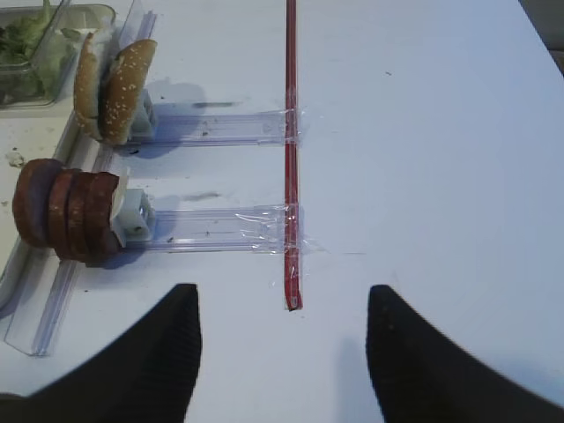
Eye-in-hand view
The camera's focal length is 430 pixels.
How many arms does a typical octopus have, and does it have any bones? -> A typical octopus has eight arms and no bones.
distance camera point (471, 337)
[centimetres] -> 28 centimeters.
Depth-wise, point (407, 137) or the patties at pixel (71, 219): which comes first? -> The patties at pixel (71, 219).
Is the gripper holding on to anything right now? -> No, its two fingers are apart with nothing between them.
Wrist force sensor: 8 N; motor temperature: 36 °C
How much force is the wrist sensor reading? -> The wrist force sensor reads 8 N.
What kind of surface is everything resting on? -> Things are on a smooth, pale whitish-blue surface, like a tabletop.
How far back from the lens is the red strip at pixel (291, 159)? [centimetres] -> 37 centimeters.
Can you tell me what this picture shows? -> Two dark gripper fingers reach over a pale surface with a long red strip taped down the middle, while toy-like bun halves, brown patties and a container of leafy greens sit on the left.
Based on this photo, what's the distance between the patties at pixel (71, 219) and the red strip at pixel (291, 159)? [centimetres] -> 18 centimeters.
